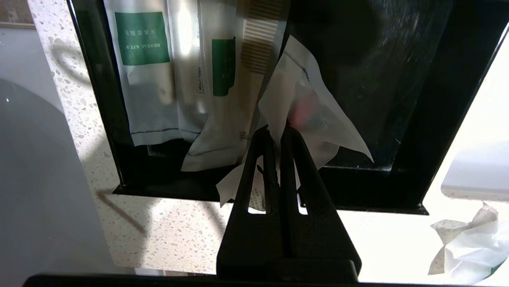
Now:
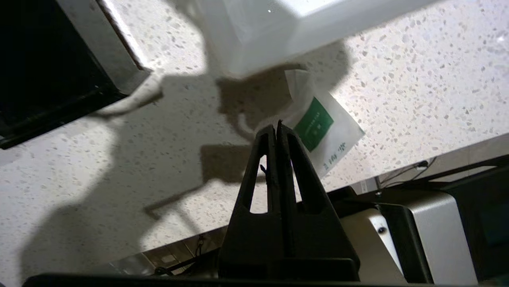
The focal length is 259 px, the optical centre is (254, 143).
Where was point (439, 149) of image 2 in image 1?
out of view
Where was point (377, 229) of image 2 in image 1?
out of view
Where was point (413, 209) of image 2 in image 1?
out of view
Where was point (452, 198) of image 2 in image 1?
out of view
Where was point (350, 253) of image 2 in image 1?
on the gripper
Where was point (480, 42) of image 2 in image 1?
out of view
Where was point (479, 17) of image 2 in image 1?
out of view
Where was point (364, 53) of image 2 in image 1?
out of view
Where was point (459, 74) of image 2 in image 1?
out of view
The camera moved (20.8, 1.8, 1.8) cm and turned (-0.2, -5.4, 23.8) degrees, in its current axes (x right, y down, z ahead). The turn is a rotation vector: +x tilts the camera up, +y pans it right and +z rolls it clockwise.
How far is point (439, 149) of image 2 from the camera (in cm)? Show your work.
In image 1: out of view, so can't triangulate
Estimated depth ≈ 22.5 cm
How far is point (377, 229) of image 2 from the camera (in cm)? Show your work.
In image 1: out of view, so can't triangulate
Estimated depth ≈ 32.1 cm
